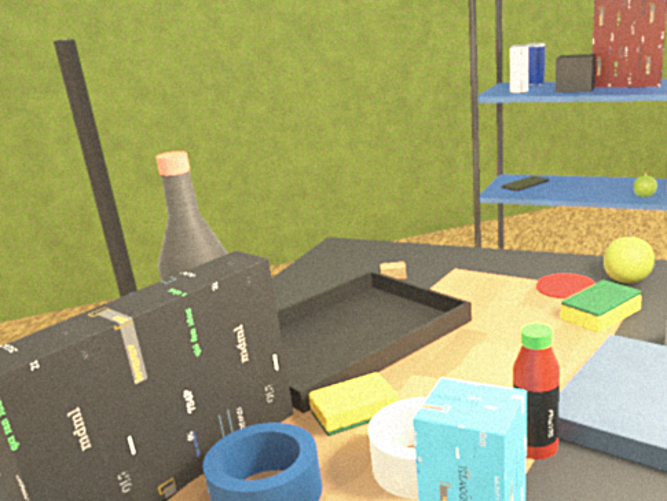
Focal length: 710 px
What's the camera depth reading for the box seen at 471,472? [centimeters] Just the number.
52.7
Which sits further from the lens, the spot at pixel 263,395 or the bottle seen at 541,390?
spot at pixel 263,395
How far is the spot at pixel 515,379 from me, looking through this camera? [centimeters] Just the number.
66.8
